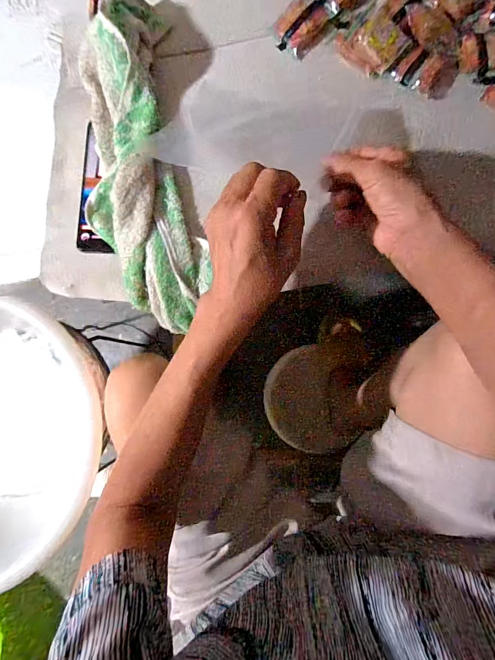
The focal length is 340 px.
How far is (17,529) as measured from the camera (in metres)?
0.558

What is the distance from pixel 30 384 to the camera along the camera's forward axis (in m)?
0.590

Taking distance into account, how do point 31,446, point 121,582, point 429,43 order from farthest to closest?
1. point 31,446
2. point 429,43
3. point 121,582

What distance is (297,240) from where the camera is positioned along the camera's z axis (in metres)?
0.269

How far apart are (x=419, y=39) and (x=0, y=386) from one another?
741mm

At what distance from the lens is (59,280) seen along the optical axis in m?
0.411

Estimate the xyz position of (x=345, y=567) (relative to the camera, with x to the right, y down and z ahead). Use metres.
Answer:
(0.085, 0.203, 0.296)

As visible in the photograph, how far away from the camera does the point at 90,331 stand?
0.850 meters

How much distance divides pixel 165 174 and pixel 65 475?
541 millimetres

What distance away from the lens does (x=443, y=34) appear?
1.110 ft

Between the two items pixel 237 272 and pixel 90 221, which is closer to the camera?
pixel 237 272

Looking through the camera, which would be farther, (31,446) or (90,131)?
(31,446)

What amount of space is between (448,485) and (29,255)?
1.828 feet

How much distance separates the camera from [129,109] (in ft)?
1.238

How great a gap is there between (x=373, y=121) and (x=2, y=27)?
484 millimetres

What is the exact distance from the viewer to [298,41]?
0.370 metres

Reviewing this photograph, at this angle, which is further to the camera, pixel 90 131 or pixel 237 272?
pixel 90 131

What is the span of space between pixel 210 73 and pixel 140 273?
24.6 cm

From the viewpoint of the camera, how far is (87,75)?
395mm

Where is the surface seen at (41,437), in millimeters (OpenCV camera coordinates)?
(-351, 181, 597)

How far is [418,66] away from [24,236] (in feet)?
1.640

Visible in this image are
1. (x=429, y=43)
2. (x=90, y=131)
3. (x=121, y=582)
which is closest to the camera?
(x=121, y=582)

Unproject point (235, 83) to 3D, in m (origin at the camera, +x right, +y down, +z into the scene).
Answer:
(-0.014, -0.283, 0.382)
